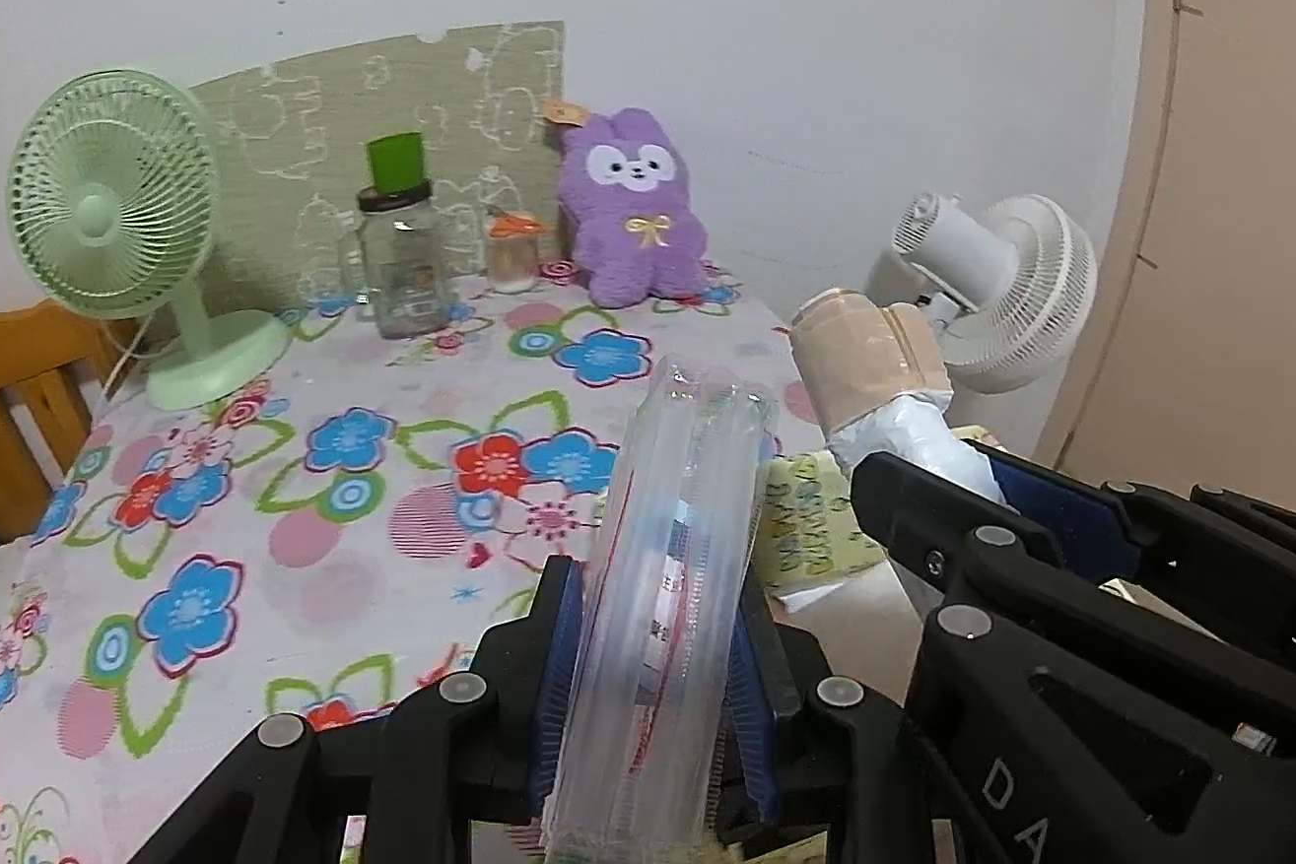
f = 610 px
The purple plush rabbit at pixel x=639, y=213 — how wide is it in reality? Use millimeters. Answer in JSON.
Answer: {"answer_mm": 125}
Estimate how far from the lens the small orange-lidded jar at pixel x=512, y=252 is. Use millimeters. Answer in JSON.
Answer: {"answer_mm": 592}
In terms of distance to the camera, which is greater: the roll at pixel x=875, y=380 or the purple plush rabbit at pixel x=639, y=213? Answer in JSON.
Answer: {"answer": "purple plush rabbit"}
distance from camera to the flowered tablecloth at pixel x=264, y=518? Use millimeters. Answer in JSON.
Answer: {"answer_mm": 349}
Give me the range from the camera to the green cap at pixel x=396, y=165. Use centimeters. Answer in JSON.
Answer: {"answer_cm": 46.2}
